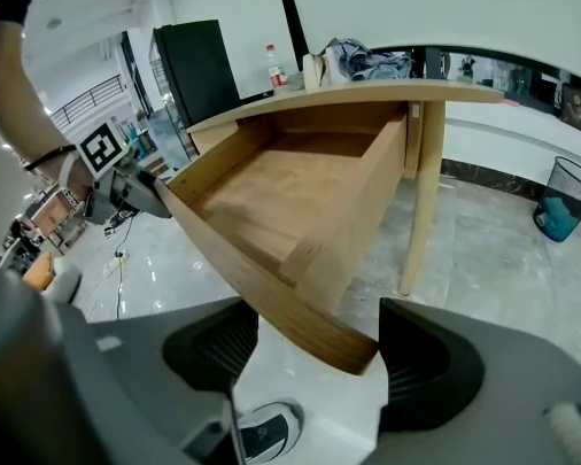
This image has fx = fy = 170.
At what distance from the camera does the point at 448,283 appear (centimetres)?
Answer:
Approximately 35.2cm.
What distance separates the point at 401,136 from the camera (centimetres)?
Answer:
Its depth is about 15.0cm.
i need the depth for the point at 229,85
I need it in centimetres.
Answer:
Estimated at 83.9cm.
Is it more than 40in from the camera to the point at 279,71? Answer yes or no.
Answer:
no
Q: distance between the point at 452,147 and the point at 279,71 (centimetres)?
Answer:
Close to 83.2cm.
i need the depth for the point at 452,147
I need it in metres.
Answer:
Looks like 0.502m.
